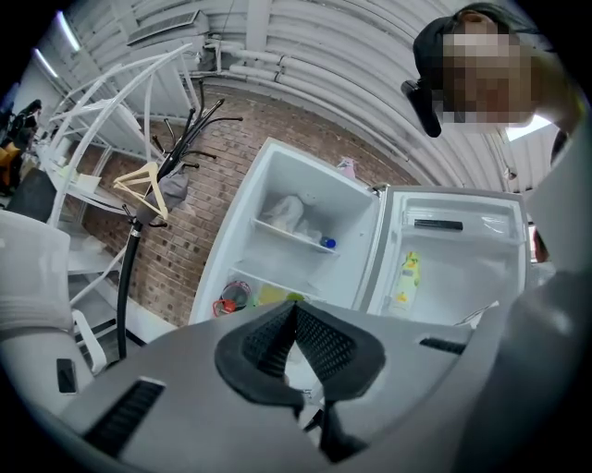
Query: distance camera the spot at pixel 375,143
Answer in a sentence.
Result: Looking through the camera, the spot at pixel 375,143 is about 125.2 cm away.
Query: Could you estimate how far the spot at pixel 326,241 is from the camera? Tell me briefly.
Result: The spot at pixel 326,241 sits 64.4 cm from the camera.
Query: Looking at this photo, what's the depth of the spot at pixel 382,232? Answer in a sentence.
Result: The camera sees the spot at pixel 382,232 at a depth of 40.3 cm.
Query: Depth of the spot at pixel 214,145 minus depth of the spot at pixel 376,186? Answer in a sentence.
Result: Along the viewing axis, the spot at pixel 214,145 lies beyond the spot at pixel 376,186 by 43.5 cm.
